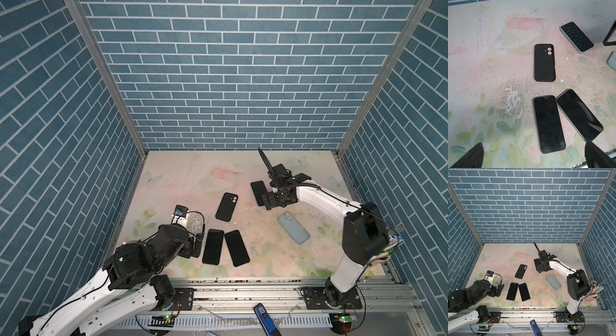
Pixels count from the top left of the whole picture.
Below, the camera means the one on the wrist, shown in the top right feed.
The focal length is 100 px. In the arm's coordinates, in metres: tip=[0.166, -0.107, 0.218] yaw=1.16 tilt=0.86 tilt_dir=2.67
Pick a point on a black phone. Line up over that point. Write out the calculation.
Black phone: at (548, 123)
Spot straight below the gripper: (527, 138)
Offset right in the picture ~ 0.059 m
Offset up in the picture ~ 0.035 m
Picture right, in the arm's axes = (cos(yaw), sin(yaw)) = (cos(1.16), sin(1.16)) = (0.399, 0.917)
Picture up, in the arm's axes = (-sin(yaw), cos(yaw)) = (-0.917, 0.399)
Move = offset right * picture right + offset up * picture up = 0.059 * (0.399, 0.917) + 0.035 * (-0.917, 0.399) = (-0.009, 0.068) m
Target = tip + move = (0.166, -0.107) + (-0.009, 0.068) = (0.157, -0.039) m
Distance to move = sqrt((-0.009)**2 + 0.068**2) = 0.069 m
Lined up before the move (within 0.02 m)? 0.069 >= 0.02, so no
